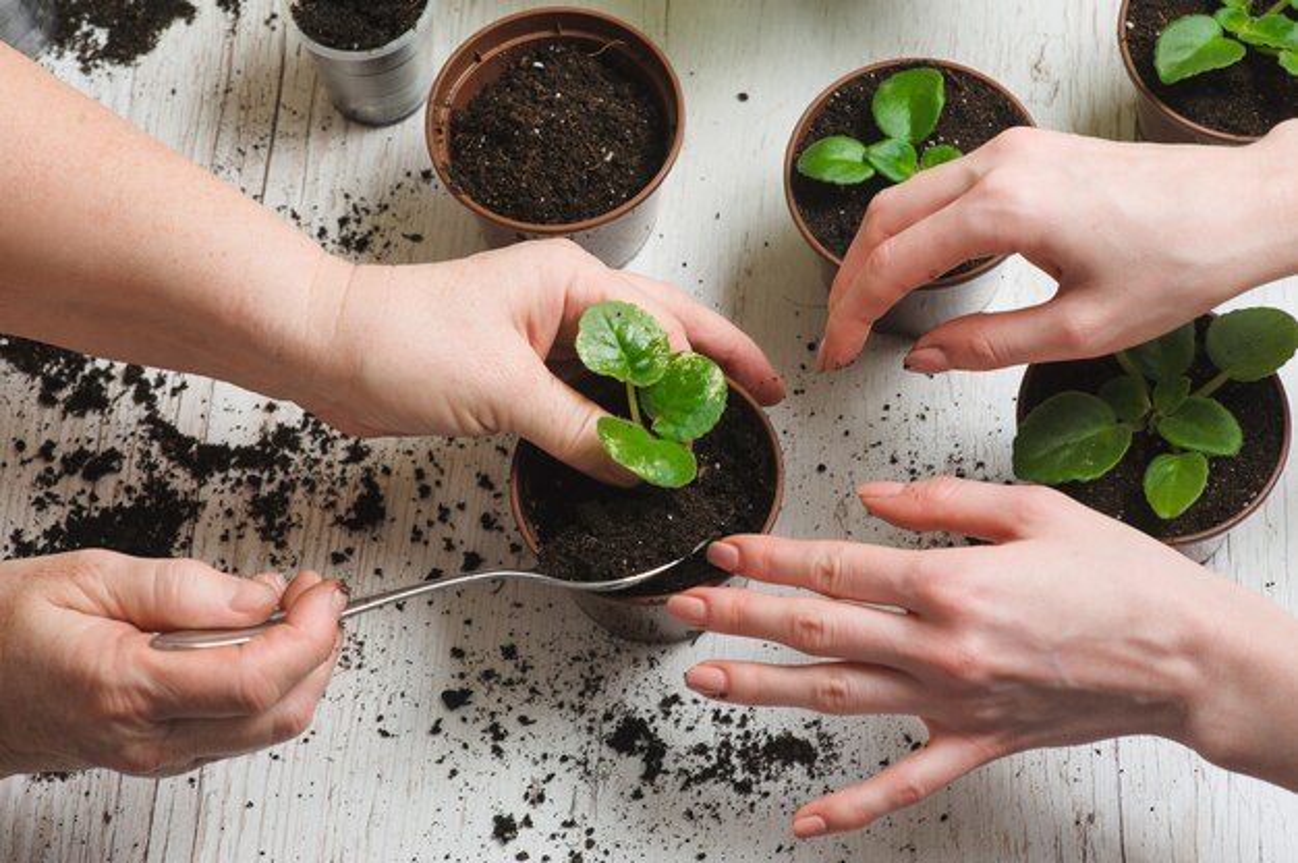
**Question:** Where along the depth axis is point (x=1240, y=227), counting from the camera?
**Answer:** Approximately 66.1 centimeters.

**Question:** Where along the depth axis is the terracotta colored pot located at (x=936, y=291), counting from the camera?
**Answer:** Approximately 72.9 centimeters.

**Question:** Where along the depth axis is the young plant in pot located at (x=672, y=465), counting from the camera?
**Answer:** Approximately 65.7 centimeters.

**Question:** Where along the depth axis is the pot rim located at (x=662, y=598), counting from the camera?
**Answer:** Approximately 68.5 centimeters.

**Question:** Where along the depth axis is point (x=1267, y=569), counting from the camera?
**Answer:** Approximately 75.1 centimeters.

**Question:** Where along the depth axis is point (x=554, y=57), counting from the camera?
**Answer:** Approximately 78.5 centimeters.

